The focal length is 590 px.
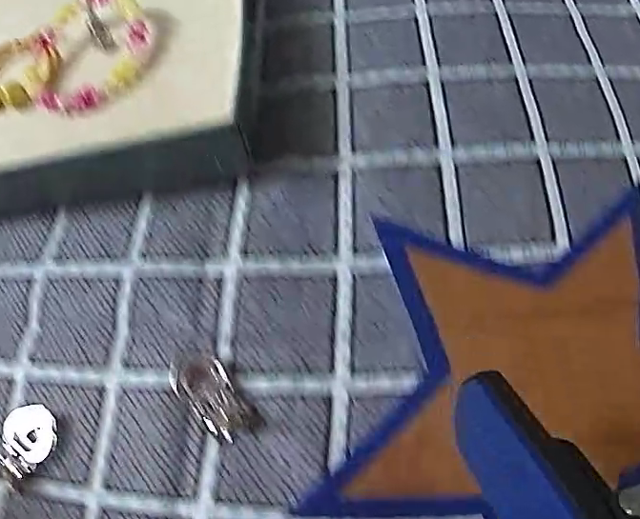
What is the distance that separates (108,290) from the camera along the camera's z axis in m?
0.208

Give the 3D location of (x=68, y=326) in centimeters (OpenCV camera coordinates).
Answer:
(-9.3, 2.6, 20.4)

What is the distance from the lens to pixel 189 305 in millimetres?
201

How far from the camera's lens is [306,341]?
0.192 m

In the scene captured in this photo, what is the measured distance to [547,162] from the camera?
0.213 meters

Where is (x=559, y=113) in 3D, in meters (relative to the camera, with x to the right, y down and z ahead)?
(0.100, -0.057, 0.223)

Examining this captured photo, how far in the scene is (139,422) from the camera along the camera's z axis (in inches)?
7.27

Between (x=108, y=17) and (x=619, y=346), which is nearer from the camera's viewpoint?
(x=619, y=346)

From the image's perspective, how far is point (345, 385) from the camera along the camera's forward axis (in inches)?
7.26

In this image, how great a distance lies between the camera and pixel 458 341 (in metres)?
0.187

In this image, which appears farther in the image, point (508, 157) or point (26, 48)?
point (26, 48)

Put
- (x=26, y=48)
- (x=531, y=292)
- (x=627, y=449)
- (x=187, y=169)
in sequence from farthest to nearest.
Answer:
(x=26, y=48) > (x=187, y=169) > (x=531, y=292) > (x=627, y=449)

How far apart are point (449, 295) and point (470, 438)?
0.303ft

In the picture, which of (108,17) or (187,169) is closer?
(187,169)

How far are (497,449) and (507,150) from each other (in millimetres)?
149

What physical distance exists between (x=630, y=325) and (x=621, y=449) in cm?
4.2

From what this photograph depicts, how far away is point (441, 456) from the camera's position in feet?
0.559

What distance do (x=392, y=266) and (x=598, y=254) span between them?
2.98 inches

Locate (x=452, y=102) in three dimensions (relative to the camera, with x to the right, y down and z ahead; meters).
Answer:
(0.056, -0.063, 0.230)

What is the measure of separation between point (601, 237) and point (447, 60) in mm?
101

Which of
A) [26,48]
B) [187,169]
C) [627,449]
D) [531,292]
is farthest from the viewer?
[26,48]

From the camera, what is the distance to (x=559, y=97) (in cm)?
22.6

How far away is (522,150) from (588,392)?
94mm
